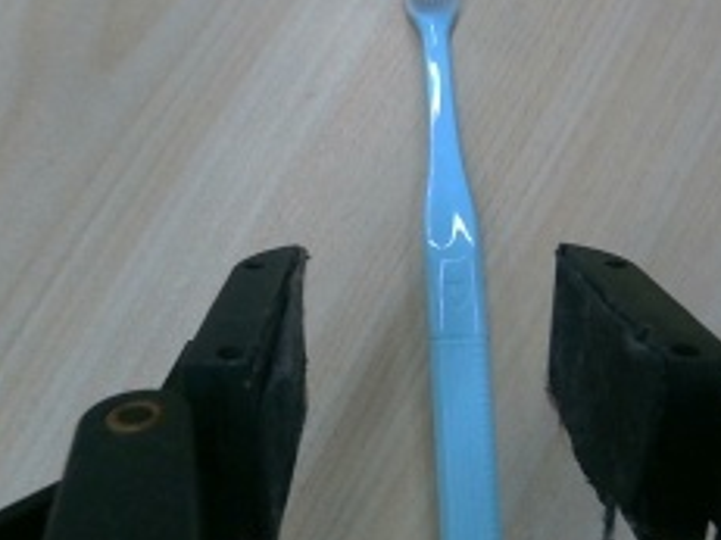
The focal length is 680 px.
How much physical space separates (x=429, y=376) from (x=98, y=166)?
92 mm

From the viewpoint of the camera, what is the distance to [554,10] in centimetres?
16.0

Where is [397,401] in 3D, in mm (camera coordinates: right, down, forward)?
(8, 29, 152)

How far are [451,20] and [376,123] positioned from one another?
0.030m

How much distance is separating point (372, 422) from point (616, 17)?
0.367 feet

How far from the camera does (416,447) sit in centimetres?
15.0

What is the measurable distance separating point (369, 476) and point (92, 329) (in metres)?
0.071

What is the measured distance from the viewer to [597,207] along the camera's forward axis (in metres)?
0.154

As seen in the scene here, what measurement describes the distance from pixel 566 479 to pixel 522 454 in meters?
0.011

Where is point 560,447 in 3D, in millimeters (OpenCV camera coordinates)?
(44, 39, 148)

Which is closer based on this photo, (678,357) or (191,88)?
(678,357)

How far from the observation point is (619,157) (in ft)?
0.508

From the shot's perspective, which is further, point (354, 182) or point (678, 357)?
point (354, 182)

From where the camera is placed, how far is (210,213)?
159 mm

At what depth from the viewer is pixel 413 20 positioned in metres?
0.158

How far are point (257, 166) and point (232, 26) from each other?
0.118 feet

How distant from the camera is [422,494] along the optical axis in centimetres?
14.9

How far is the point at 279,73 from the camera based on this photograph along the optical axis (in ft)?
0.531

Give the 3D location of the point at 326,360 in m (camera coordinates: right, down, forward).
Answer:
(-0.008, 0.020, 0.154)

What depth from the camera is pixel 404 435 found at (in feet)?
0.495
